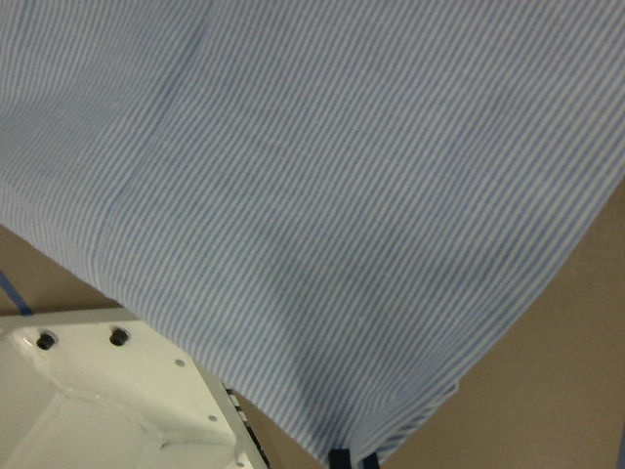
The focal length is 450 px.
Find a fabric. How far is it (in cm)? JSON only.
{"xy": [333, 192], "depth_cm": 18.4}
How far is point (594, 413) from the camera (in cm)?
27.4
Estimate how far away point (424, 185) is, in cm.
18.1
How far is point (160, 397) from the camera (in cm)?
32.6
